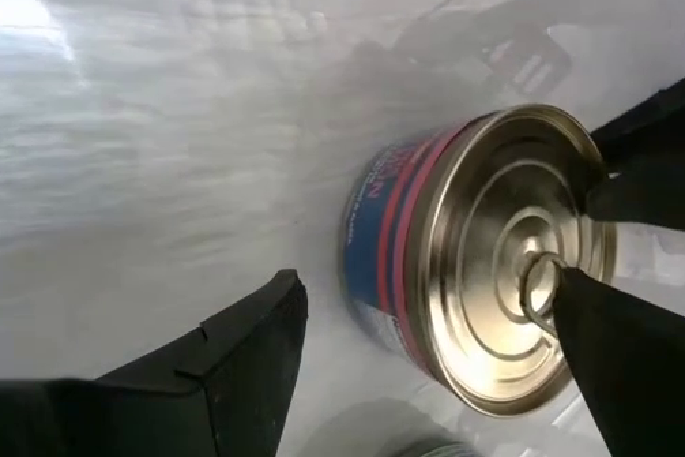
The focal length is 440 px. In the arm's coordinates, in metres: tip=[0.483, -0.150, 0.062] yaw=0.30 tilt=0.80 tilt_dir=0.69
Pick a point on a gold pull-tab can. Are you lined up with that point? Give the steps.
Gold pull-tab can: at (480, 259)
Going straight down, the gripper lands at: (426, 292)
Offset right in the image ≈ 0.017 m
Offset up in the image ≈ 0.006 m
Image right, in the arm's axes = (cos(yaw), sin(yaw)) = (cos(0.30), sin(0.30)) = (0.955, 0.296)
Image up, in the arm's axes = (-sin(yaw), cos(yaw)) = (-0.296, 0.955)
Move = offset right × image right + offset up × image up = 0.017 × (0.955, 0.296) + 0.006 × (-0.296, 0.955) = (0.014, 0.011) m
Target = tip + move = (0.483, -0.150) + (0.014, 0.011) = (0.497, -0.139) m
Length of the move = √(0.014² + 0.011²) = 0.018 m
Lined up (within 0.02 m)? 0.018 < 0.02, so yes
